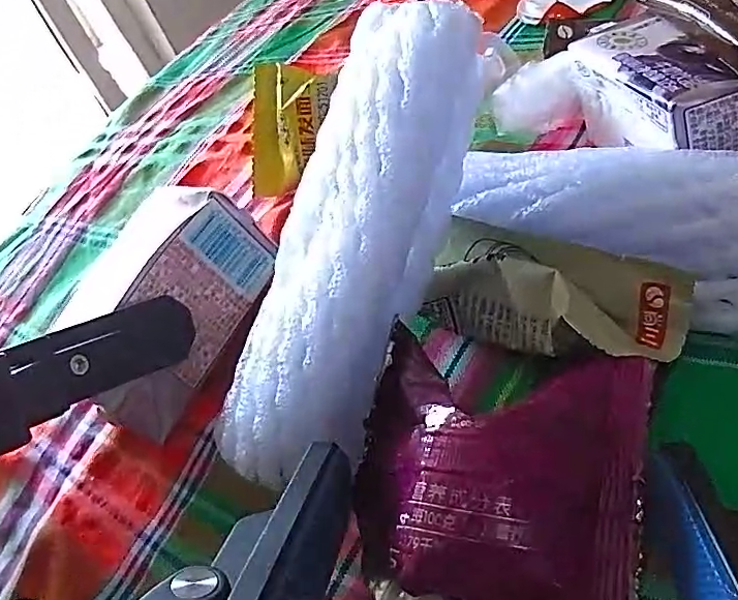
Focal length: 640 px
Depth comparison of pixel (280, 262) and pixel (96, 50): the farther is pixel (96, 50).
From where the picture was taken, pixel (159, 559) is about one hundred sixty-one millimetres away.
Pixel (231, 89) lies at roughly three hundred fifty-eight millimetres from the camera.
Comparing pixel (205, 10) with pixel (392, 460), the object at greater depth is pixel (205, 10).
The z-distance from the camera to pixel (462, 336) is one hundred sixty-two millimetres.
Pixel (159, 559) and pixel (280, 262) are ninety-one millimetres apart.
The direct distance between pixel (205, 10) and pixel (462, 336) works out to one thousand three hundred sixty-six millimetres.
